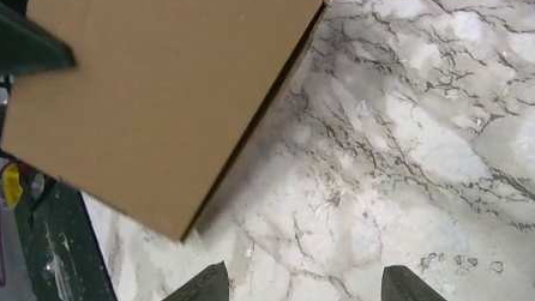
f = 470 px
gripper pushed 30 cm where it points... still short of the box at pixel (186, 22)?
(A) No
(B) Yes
A

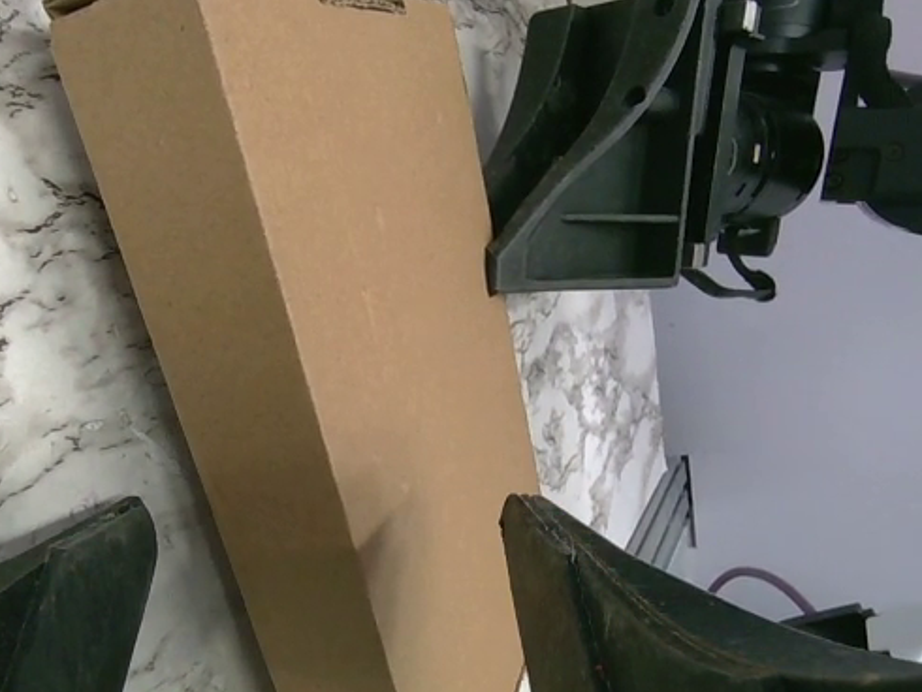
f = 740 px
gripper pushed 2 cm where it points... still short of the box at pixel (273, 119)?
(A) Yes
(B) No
A

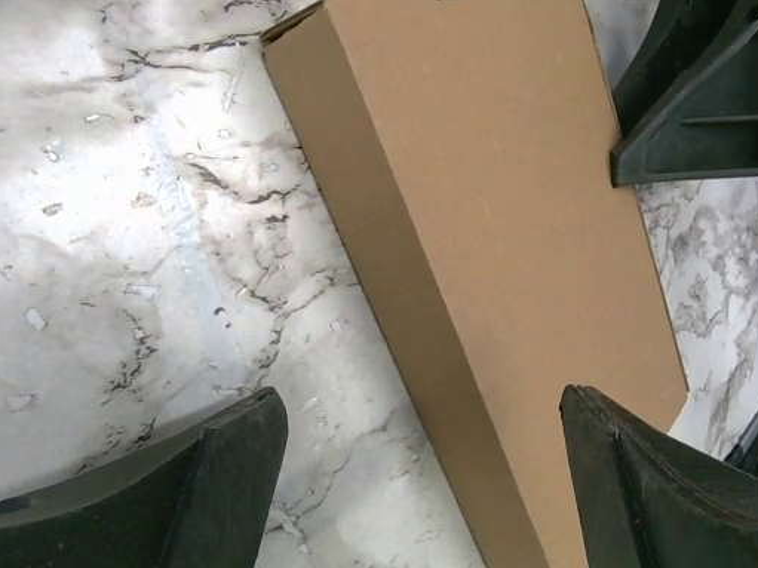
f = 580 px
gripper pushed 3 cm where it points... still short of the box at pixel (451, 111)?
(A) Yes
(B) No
A

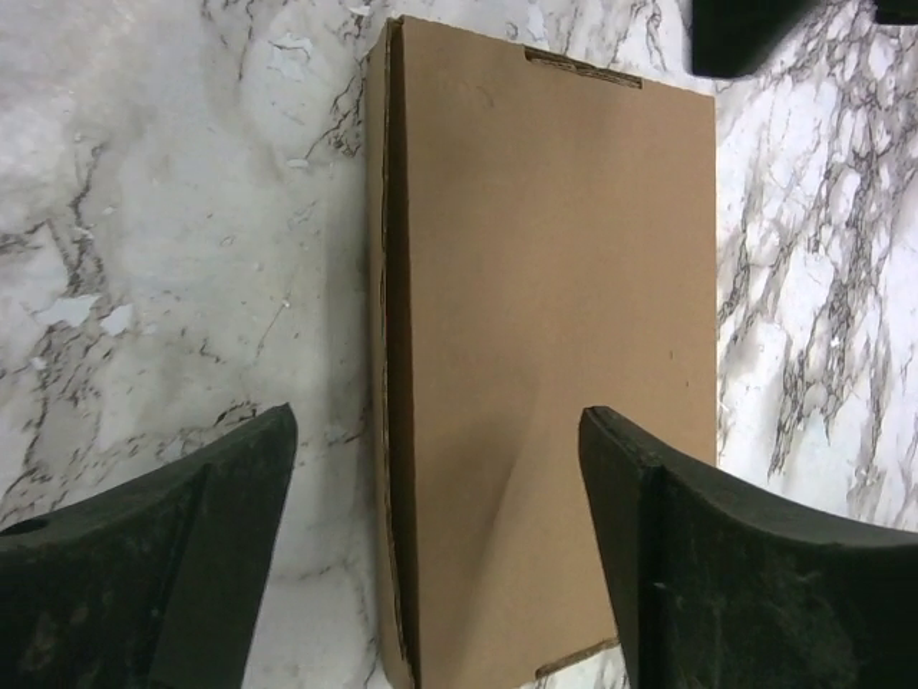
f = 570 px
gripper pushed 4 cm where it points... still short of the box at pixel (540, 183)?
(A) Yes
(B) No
A

